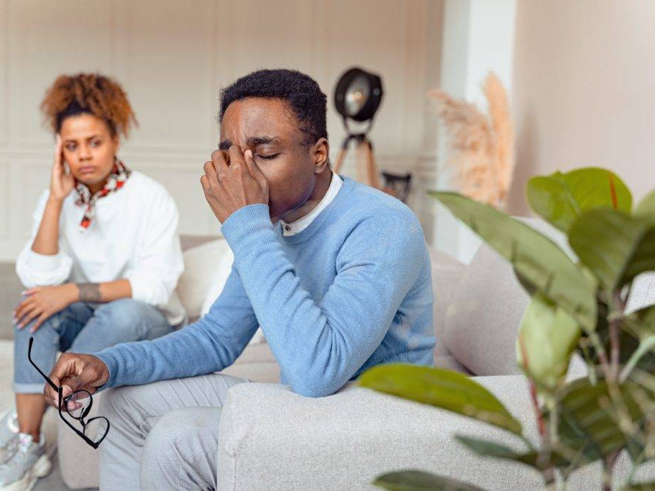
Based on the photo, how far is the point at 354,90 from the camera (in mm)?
4455

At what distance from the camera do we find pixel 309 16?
6433mm

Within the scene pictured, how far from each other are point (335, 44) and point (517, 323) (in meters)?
5.04

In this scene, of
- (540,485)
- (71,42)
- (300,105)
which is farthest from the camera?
(71,42)

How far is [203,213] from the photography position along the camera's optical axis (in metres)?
6.48

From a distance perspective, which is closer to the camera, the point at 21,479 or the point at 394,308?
the point at 394,308

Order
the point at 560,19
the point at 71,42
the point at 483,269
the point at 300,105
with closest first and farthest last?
the point at 300,105 < the point at 483,269 < the point at 560,19 < the point at 71,42

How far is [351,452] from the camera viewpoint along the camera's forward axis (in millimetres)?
1043

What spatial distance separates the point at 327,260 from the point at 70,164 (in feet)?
4.56

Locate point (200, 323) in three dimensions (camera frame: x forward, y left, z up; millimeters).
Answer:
(1614, 243, -150)

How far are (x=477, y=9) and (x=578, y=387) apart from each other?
3.24 metres

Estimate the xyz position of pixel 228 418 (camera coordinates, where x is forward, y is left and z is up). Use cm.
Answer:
(106, 12, -22)

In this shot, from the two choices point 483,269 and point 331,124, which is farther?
point 331,124

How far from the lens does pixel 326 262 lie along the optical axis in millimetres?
1401

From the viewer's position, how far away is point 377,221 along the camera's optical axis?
133 centimetres

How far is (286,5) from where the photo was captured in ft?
21.1

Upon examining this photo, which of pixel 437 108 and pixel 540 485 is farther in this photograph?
pixel 437 108

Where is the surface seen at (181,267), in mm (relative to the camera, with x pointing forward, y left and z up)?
(2519, 437, -67)

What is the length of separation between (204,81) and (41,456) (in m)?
4.56

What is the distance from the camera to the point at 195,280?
2836 millimetres

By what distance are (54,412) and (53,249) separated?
0.59 meters

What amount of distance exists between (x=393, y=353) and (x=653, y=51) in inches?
54.5

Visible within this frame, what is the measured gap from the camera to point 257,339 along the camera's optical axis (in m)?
2.45
